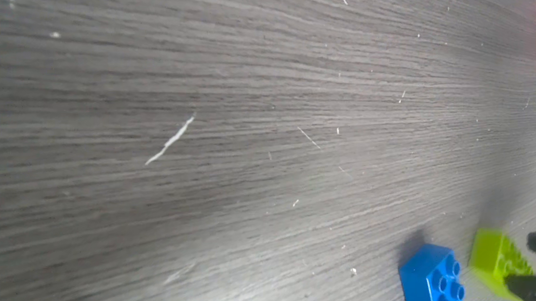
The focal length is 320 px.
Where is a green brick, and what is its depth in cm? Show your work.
Location: (498, 260)
Edge pixels: (484, 282), (516, 248)
Span in the image = sqrt((516 - 484)**2 + (282 - 248)**2) = 47 px
Physical span ~ 3.5 cm
Depth = focal length * physical span / span in the image = 320 * 3.5 / 47 = 23.8 cm
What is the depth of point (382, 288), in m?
0.18
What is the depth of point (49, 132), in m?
0.09
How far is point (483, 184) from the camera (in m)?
0.25
